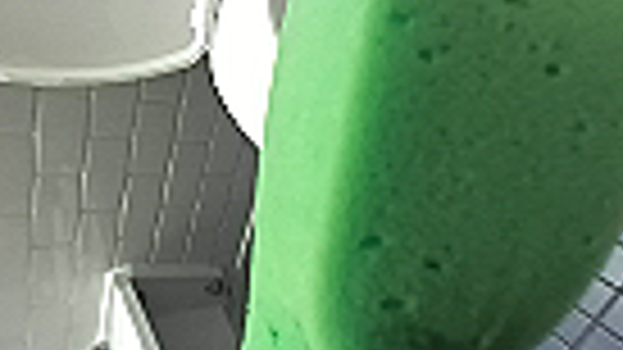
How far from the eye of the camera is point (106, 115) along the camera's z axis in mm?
683

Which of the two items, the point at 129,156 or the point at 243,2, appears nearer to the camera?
the point at 243,2

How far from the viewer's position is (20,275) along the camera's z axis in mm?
726

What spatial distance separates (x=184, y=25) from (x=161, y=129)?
36.6cm

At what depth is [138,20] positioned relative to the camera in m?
0.402

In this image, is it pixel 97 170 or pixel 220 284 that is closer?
pixel 97 170

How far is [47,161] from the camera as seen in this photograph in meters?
0.665

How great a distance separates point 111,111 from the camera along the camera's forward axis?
685mm

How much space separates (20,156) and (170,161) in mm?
250

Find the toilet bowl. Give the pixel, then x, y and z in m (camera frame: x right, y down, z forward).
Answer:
(70, 20), at (-0.234, -0.150, 0.376)

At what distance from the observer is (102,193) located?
74.1 cm

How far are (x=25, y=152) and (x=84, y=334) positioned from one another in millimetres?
450

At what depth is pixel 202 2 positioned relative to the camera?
0.413m

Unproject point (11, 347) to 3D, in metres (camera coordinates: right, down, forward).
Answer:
(-0.616, 0.355, 0.777)

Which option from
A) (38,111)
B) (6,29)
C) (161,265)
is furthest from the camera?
(161,265)

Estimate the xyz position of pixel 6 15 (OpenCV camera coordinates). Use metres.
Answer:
(-0.280, -0.147, 0.352)

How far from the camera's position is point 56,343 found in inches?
32.64

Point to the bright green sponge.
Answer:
(470,170)

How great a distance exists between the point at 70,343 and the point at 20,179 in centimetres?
41.5
